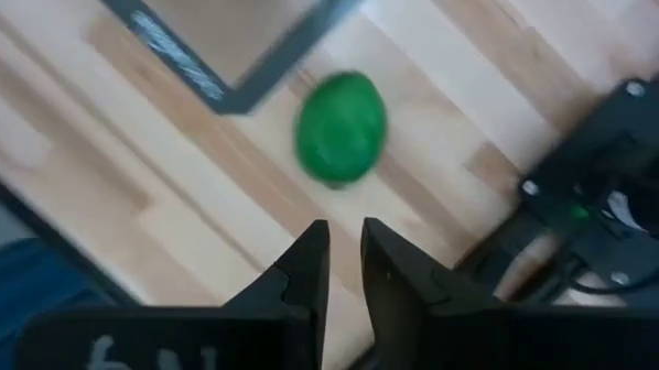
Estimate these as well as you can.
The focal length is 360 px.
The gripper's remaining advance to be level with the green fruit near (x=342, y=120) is 155 millimeters.
